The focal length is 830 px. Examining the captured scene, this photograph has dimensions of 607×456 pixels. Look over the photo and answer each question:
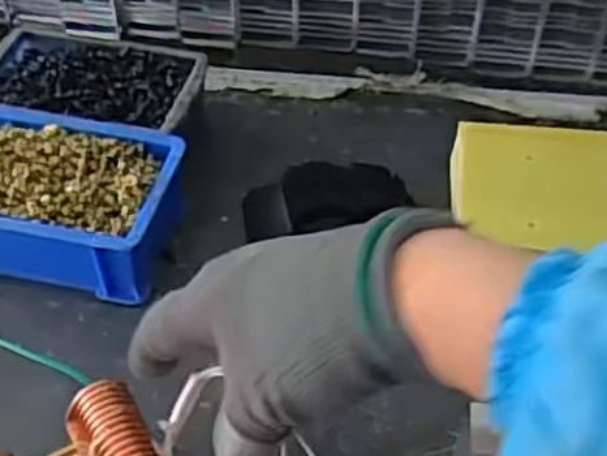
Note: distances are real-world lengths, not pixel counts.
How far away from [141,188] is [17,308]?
0.105 meters

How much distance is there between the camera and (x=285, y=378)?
27.8 centimetres

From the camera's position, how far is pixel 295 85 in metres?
0.677

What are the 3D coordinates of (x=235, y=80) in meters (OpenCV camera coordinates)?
(-0.055, -0.119, 0.683)

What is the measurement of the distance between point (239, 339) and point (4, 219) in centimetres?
24.7

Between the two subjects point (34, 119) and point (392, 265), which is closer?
point (392, 265)

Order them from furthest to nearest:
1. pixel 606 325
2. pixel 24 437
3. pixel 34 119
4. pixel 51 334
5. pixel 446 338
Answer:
pixel 34 119 > pixel 51 334 > pixel 24 437 > pixel 446 338 > pixel 606 325

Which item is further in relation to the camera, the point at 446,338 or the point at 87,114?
the point at 87,114

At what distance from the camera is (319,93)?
673 mm

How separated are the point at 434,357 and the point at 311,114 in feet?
1.402

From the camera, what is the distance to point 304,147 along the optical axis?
0.624m

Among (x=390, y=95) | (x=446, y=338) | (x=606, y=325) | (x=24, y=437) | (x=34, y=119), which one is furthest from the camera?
(x=390, y=95)

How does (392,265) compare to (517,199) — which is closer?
(392,265)

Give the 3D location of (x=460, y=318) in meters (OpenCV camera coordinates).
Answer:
(0.047, 0.027, 0.242)

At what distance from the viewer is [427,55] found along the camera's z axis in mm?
719

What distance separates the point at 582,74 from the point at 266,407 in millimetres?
515

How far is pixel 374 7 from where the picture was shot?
69.5cm

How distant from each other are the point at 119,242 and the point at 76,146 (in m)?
0.089

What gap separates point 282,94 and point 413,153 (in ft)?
0.415

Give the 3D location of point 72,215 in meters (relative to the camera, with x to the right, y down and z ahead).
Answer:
(-0.134, -0.007, 0.486)

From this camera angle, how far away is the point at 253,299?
0.289 m

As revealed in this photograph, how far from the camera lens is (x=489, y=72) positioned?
712mm

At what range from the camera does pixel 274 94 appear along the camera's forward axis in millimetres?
672
